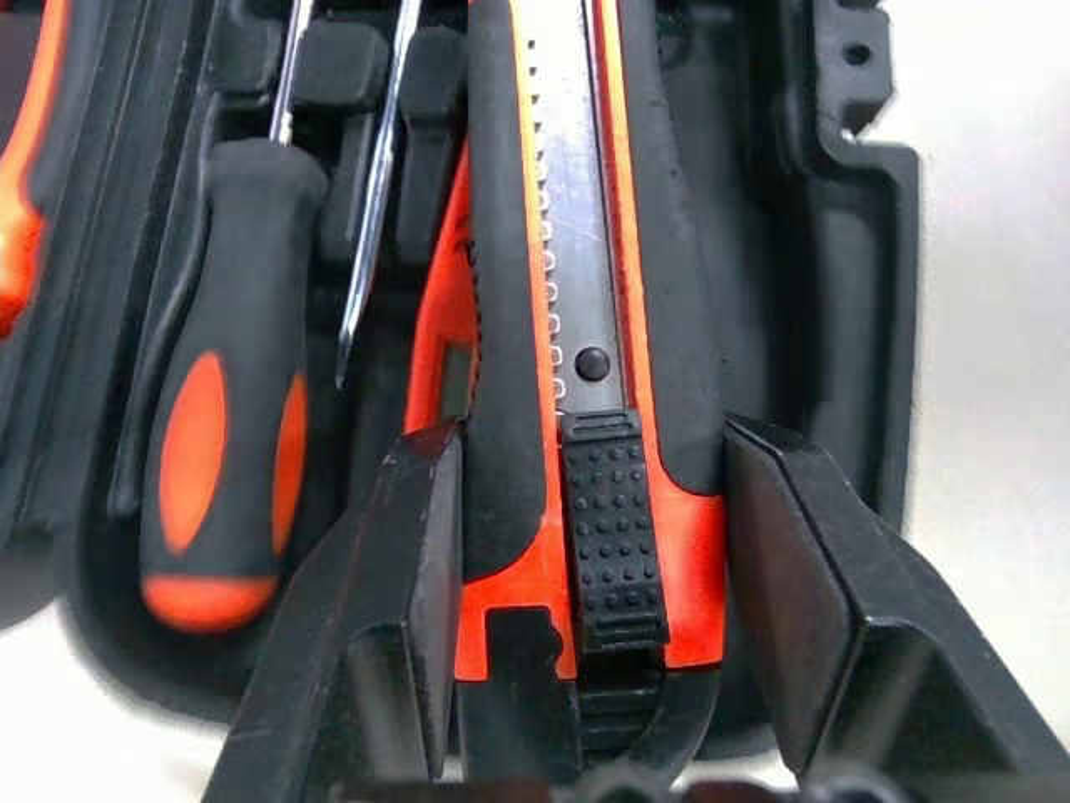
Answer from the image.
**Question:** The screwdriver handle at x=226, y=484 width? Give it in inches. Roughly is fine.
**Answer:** 1 inch wide.

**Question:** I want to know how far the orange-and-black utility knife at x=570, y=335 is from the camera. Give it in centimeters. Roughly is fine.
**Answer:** About 10 centimeters from the camera.

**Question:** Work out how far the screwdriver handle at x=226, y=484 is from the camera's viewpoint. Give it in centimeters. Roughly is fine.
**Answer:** About 11 centimeters from the camera.

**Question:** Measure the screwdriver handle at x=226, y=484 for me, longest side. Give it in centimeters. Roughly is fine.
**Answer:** Around 9 centimeters, longest side.

